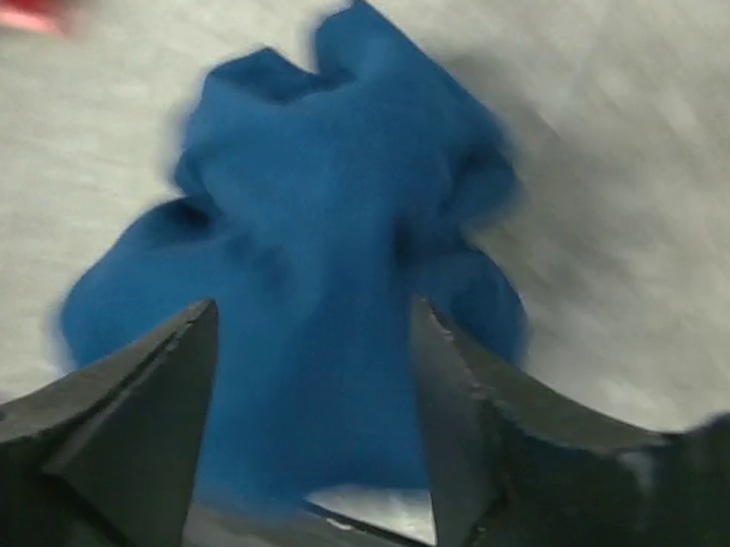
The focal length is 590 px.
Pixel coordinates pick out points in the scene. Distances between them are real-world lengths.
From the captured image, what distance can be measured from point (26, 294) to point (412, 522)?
0.509 meters

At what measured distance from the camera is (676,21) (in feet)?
1.096

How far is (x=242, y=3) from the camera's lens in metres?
0.481

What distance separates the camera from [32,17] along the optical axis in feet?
1.868

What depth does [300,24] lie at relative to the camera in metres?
0.454

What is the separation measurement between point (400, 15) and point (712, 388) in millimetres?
309

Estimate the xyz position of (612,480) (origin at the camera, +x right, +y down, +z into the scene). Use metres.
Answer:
(0.019, 0.016, 0.048)

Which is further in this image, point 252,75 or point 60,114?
point 60,114

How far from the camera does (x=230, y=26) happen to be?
1.605 ft

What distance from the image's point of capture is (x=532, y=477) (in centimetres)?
6.0

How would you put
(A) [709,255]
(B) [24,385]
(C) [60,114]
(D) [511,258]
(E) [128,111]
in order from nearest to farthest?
(A) [709,255], (D) [511,258], (E) [128,111], (C) [60,114], (B) [24,385]

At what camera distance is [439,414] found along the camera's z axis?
0.110 meters

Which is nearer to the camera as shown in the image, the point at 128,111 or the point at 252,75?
the point at 252,75

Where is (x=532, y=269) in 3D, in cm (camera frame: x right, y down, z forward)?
(10.7, -0.3, 38.5)

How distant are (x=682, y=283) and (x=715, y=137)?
0.275ft

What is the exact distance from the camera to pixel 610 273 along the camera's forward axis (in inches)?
14.27

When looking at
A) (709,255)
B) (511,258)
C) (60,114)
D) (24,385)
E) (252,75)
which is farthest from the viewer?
(24,385)

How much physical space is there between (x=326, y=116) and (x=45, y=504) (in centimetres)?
18.8

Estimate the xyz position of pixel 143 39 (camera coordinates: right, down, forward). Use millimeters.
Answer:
(-213, -225, 541)

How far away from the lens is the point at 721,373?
0.340 metres

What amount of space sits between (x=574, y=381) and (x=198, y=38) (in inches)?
16.32

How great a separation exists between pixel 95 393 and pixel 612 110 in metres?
0.347

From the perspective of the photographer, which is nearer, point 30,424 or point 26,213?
point 30,424
